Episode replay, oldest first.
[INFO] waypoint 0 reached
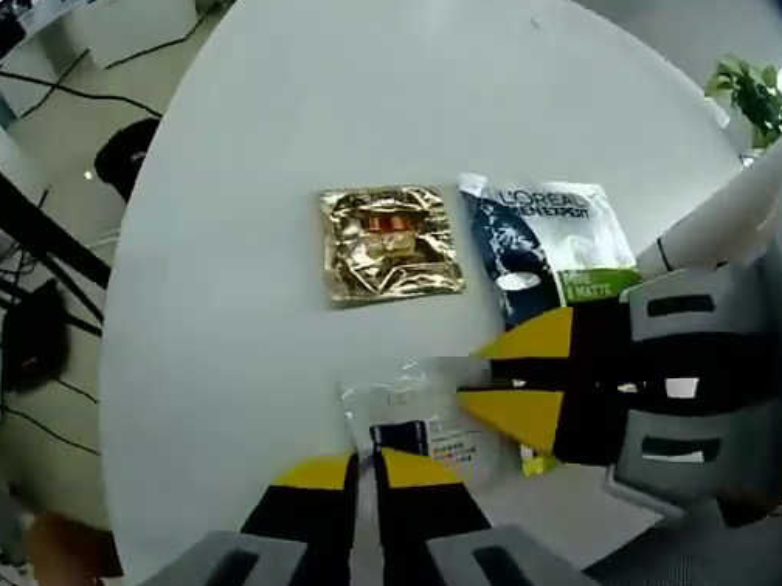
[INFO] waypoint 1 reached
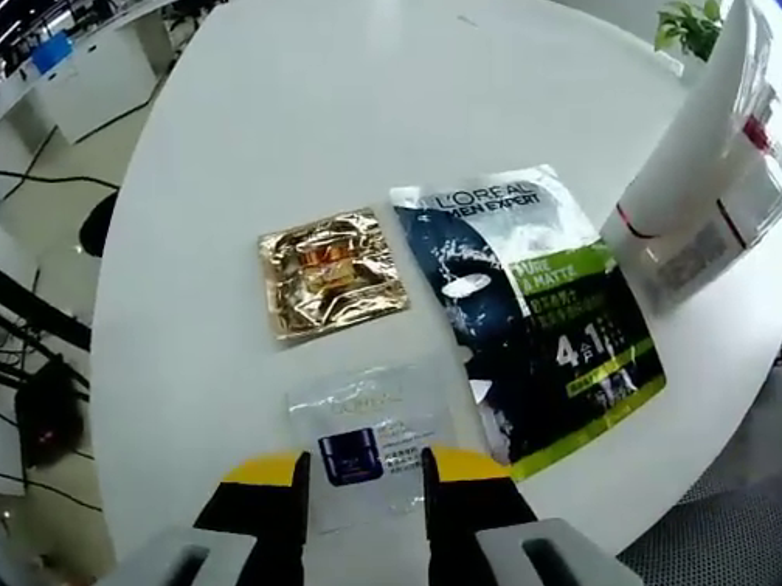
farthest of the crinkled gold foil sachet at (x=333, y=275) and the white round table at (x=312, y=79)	white round table
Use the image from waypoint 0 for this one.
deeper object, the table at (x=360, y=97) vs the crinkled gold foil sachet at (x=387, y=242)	table
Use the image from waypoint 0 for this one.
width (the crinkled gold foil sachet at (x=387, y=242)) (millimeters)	63
